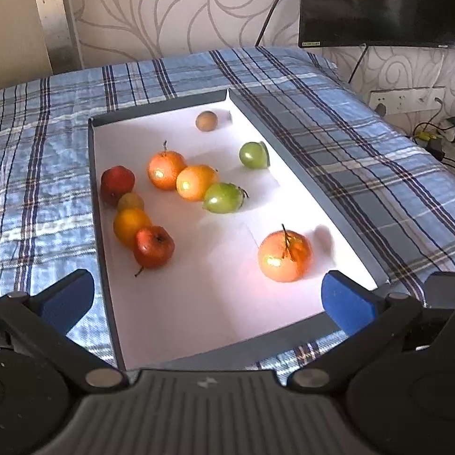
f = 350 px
Input: Width of the small orange fruit near [195, 179] please. Tell me briefly.
Output: The small orange fruit near [195, 179]: about 36 millimeters.
Input: Compute the norm of the vector from the small orange fruit near [195, 179] to the shallow white box near [208, 308]. Tell me briefly.
Output: Best guess: 114 millimeters.
Input: In terms of depth, which comes first from the camera: the shallow white box or the small orange fruit near [195, 179]? Tell me briefly.
Output: The nearer one is the shallow white box.
